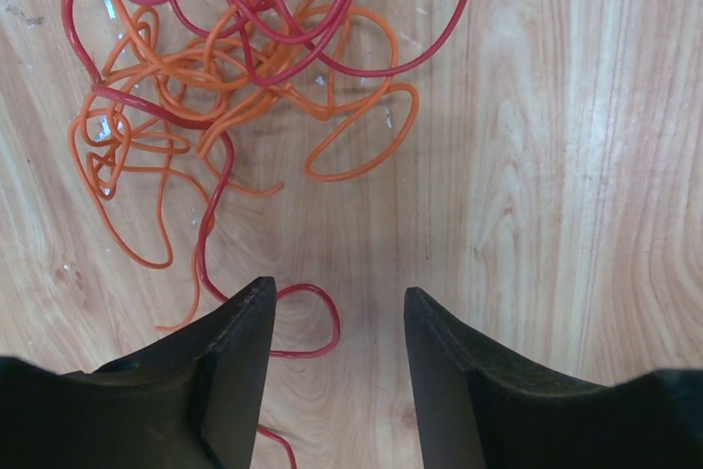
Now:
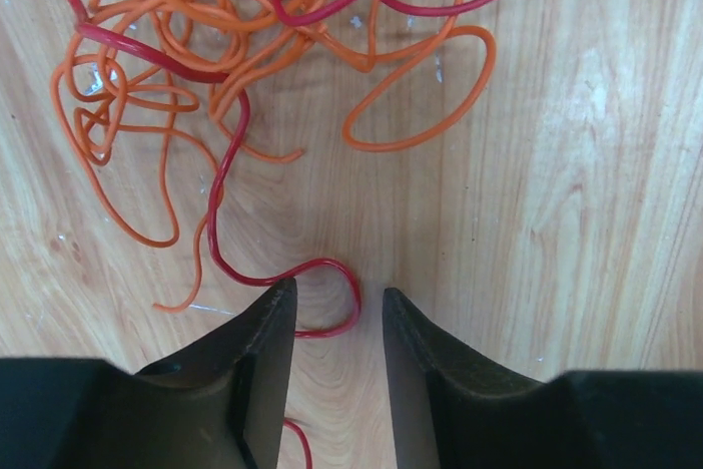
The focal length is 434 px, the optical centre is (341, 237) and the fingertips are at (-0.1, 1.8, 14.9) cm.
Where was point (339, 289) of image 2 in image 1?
[315, 306]
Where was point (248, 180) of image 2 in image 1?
[234, 212]
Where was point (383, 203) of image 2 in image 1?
[349, 229]
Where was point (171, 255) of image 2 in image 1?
[166, 279]
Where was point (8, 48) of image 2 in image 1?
[28, 104]
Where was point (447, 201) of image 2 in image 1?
[402, 226]
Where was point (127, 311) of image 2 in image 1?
[124, 334]
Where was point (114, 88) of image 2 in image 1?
[120, 135]
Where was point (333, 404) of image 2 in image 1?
[315, 416]
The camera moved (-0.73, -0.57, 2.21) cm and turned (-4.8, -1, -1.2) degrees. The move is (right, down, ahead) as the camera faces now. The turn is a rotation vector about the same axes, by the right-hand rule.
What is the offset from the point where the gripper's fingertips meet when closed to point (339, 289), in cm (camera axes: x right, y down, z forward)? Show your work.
In image 1: (315, 306)
Lens distortion: small
With the camera's turn undone = (315, 306) rotated by (4.8, 1, 1.2) degrees = (322, 269)
Disparity in y = 269 − 289 = -20 px
Pixels from centre = 269 − 237 = 32 px
Depth = (focal length × move down − pixels from centre × move ahead) ÷ disparity = (434 × (-0.57) − 32 × 2.21) ÷ (-20) = (-247.38 − 70.72) ÷ (-20) = -318.1 ÷ (-20) = 15.9 cm
Right of the camera = (x − centre x) × depth ÷ focal length = (339 − 341) × 15.9 ÷ 434 = -0.1 cm
Down from the camera = (y − centre y) × depth ÷ focal length = (289 − 237) × 15.9 ÷ 434 = 1.9 cm
Offset = (right, down, depth) − fingertips = (-0.1, 1.9, 15.9) − (-0.1, 1.8, 14.9) = (0.0, 0.1, 1.0) cm
If I closed now, would that point be between the fingertips? maybe
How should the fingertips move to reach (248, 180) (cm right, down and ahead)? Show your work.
In image 1: (234, 212)
Lens distortion: small
With the camera's turn undone = (234, 212) rotated by (4.8, 1, 1.2) degrees = (242, 173)
Disparity in y = 173 − 180 = -7 px, too small to triangulate
Depth ≈ 14.5 cm
Right of the camera = (x − centre x) × depth ÷ focal length = (248 − 341) × 14.5 ÷ 434 = -3.1 cm
Down from the camera = (y − centre y) × depth ÷ focal length = (180 − 237) × 14.5 ÷ 434 = -1.9 cm
Offset = (right, down, depth) − fingertips = (-3.1, -1.9, 14.5) − (-0.1, 1.8, 14.9) = (-3.0, -3.7, -0.4) cm
If I closed now, would that point be between the fingertips? no
